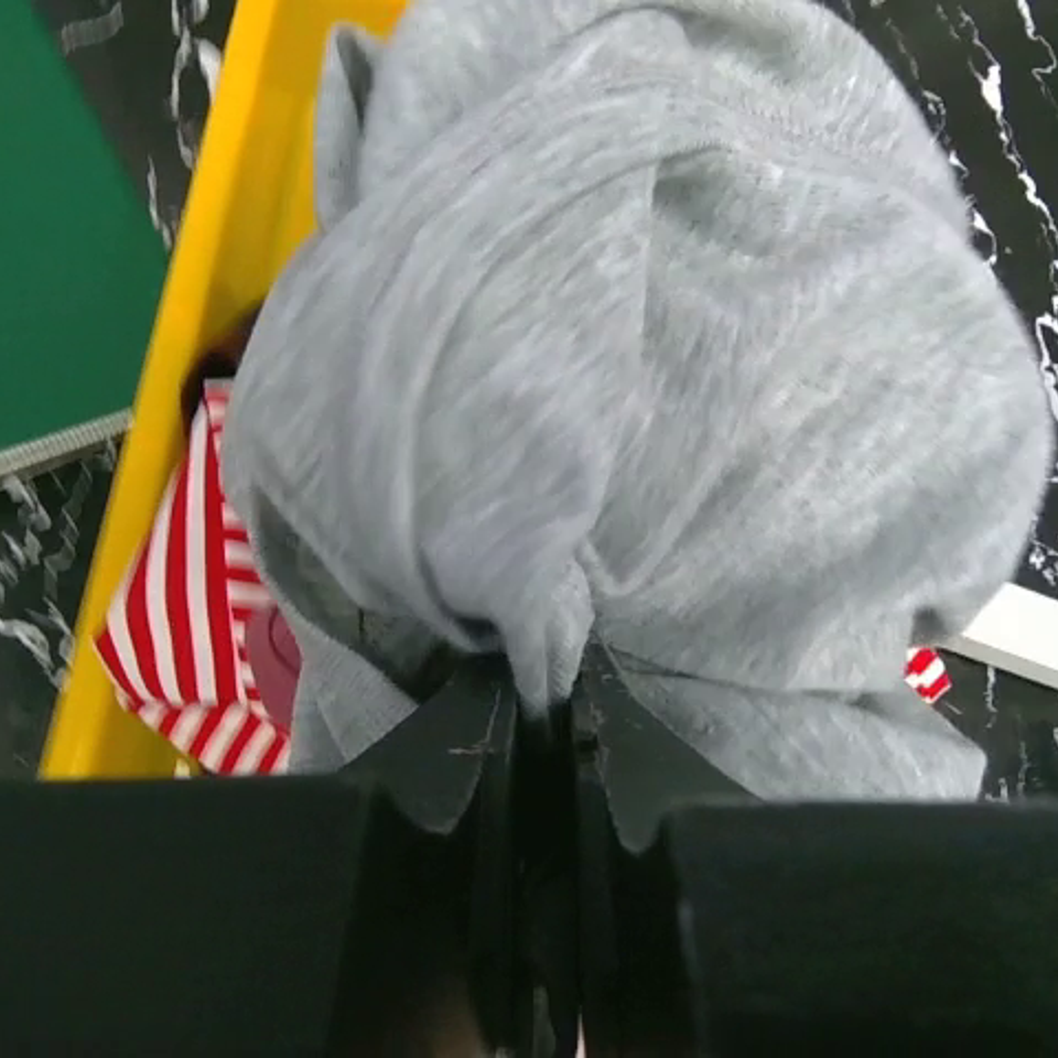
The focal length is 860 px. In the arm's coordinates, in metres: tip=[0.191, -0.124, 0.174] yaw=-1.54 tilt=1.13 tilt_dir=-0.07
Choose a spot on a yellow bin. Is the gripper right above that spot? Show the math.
Yellow bin: at (247, 199)
Spot straight below the gripper: (551, 648)
Offset right in the image ≈ -0.082 m
Offset up in the image ≈ 0.158 m
Image right, in the arm's axes = (cos(yaw), sin(yaw)) = (cos(-1.54), sin(-1.54)) = (0.031, -1.000)
Image up, in the arm's axes = (-sin(yaw), cos(yaw)) = (1.000, 0.031)
Move = offset right × image right + offset up × image up = -0.082 × (0.031, -1.000) + 0.158 × (1.000, 0.031) = (0.155, 0.087) m
New position = tip + move = (0.191, -0.124) + (0.155, 0.087) = (0.346, -0.037) m
Distance to move = √(0.155² + 0.087²) = 0.178 m
Lined up (within 0.02 m)? 0.178 ≥ 0.02, so no
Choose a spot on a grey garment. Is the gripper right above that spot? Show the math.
Grey garment: at (640, 358)
Spot straight below the gripper: (551, 648)
Offset right in the image ≈ -0.001 m
Offset up in the image ≈ 0.029 m
Image right, in the arm's axes = (cos(yaw), sin(yaw)) = (cos(-1.54), sin(-1.54)) = (0.031, -1.000)
Image up, in the arm's axes = (-sin(yaw), cos(yaw)) = (1.000, 0.031)
Move = offset right × image right + offset up × image up = -0.001 × (0.031, -1.000) + 0.029 × (1.000, 0.031) = (0.029, 0.002) m
New position = tip + move = (0.191, -0.124) + (0.029, 0.002) = (0.220, -0.122) m
Distance to move = √(0.029² + 0.002²) = 0.029 m
Lined up (within 0.02 m)? 0.029 ≥ 0.02, so no
